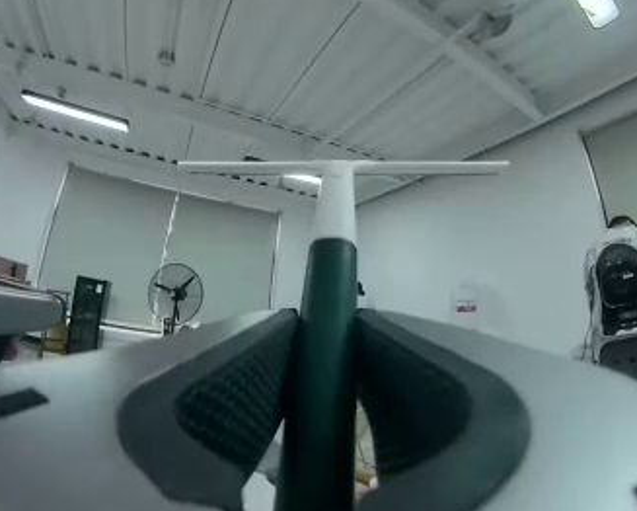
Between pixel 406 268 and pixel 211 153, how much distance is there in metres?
2.93

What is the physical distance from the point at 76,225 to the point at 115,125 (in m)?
2.07

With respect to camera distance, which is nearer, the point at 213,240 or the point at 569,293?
the point at 569,293

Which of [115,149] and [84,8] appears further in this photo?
[115,149]

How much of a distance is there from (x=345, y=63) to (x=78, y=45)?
2.28 metres

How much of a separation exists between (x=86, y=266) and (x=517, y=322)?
508.4 centimetres

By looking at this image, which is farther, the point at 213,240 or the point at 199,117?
the point at 213,240

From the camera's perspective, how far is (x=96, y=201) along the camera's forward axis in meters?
3.64

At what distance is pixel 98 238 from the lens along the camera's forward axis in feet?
11.98

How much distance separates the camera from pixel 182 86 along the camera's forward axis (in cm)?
219.7

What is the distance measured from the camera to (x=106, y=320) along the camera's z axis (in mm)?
3647

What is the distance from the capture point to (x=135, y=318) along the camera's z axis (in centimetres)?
383.5

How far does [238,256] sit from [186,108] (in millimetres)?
2611

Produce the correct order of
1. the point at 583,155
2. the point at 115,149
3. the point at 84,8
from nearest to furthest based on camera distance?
the point at 84,8
the point at 583,155
the point at 115,149

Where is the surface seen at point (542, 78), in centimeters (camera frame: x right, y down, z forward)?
(186.9, -133.0, 170.8)

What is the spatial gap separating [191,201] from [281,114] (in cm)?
239.8

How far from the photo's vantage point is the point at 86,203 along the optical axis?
3575 mm

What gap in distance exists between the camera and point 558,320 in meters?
2.08

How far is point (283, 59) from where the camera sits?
183.9 centimetres

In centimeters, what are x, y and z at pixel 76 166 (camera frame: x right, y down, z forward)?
(-356.5, -106.0, 348.5)

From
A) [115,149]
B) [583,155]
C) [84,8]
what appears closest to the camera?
[84,8]

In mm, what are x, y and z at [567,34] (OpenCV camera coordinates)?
(1763, -1401, 1221)

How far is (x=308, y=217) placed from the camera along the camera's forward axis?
5.04 metres
